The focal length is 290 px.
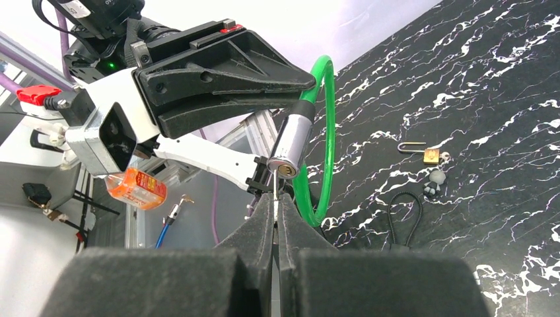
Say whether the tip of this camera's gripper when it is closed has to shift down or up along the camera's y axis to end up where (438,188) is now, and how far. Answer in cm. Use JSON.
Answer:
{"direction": "down", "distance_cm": 3.0}

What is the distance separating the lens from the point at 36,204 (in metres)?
2.011

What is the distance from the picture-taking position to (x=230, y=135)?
0.895 meters

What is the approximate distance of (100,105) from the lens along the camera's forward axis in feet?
0.651

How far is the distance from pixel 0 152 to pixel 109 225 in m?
0.894

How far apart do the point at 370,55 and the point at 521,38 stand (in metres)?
0.314

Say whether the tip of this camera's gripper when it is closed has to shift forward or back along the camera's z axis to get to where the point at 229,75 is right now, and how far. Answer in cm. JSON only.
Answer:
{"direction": "forward", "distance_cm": 5.8}

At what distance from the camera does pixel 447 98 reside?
1.966 feet

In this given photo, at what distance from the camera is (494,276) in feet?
1.401

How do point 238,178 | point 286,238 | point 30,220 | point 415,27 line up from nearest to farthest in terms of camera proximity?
1. point 286,238
2. point 238,178
3. point 415,27
4. point 30,220

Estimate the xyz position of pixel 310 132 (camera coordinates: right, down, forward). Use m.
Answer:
(0.020, -0.020, 0.194)

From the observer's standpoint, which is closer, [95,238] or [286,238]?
[286,238]

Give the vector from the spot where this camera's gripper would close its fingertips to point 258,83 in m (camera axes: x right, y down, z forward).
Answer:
(-0.014, -0.076, 0.061)

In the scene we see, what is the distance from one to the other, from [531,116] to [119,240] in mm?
2438

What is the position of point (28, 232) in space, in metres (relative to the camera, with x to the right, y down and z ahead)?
(-1.783, 0.504, 2.000)

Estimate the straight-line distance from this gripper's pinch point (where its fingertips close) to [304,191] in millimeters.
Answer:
77

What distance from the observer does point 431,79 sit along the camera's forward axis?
638 millimetres

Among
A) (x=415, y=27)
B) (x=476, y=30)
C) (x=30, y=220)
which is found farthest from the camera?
(x=30, y=220)

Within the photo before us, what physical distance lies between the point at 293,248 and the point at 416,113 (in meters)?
0.626

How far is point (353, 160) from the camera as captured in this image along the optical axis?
25.13 inches

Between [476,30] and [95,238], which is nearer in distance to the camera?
[476,30]

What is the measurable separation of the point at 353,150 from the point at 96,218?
257.8 cm

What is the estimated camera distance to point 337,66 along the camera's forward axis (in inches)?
31.36

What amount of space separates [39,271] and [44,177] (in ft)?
2.332

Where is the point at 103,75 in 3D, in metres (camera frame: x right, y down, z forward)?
(-0.176, -0.085, 0.282)

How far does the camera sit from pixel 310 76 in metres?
0.214

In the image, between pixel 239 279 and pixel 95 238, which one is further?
pixel 95 238
